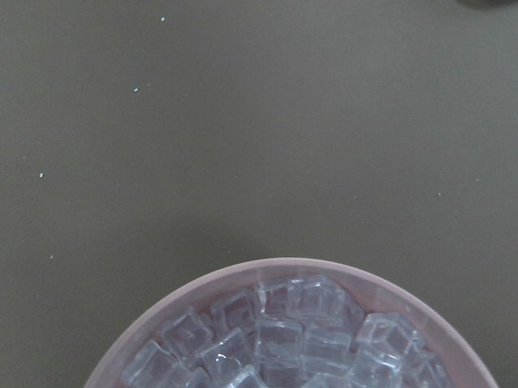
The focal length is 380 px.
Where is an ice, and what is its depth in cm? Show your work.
Location: (278, 337)
Opposite edges: (256, 338), (299, 342)
Size in the image = √((299 - 256)² + (342 - 338)²) = 43 px
Real size ≈ 2.3 cm
Depth = focal length × real size / size in the image = 380 × 2.3 / 43 = 20.3 cm
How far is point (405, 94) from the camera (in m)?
0.297
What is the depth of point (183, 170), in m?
0.279
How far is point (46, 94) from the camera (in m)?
0.287
